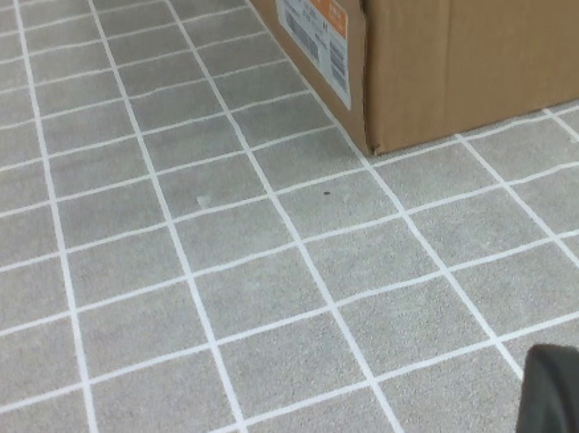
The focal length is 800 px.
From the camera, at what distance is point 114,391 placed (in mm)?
293

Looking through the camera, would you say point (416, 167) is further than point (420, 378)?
Yes

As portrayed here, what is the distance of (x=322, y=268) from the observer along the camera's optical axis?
0.33 meters

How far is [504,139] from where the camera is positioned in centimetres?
39.0

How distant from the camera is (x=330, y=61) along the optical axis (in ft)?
1.30

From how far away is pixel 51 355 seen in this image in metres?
0.31

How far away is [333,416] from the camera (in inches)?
10.82

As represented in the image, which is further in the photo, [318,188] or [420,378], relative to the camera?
[318,188]

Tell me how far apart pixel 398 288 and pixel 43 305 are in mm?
146

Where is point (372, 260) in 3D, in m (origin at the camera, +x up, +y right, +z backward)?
(-0.018, 0.035, -0.333)

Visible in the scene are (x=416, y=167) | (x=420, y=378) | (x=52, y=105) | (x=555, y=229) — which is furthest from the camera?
(x=52, y=105)

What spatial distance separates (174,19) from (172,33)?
0.02m

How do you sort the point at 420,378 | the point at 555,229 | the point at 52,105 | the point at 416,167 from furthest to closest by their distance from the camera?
the point at 52,105 → the point at 416,167 → the point at 555,229 → the point at 420,378

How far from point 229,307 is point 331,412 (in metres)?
0.07

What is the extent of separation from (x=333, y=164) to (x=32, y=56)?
22.8 cm

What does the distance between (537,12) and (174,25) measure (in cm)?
24.3

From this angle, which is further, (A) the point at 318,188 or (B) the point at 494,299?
(A) the point at 318,188

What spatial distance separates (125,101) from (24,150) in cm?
6.3

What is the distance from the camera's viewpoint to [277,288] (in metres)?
0.33

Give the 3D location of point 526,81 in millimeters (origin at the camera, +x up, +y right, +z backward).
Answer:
(64, 113, -388)

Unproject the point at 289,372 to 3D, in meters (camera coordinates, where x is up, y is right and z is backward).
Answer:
(-0.057, 0.000, -0.292)

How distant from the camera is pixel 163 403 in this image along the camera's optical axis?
28.6cm

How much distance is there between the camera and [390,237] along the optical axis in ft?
1.12
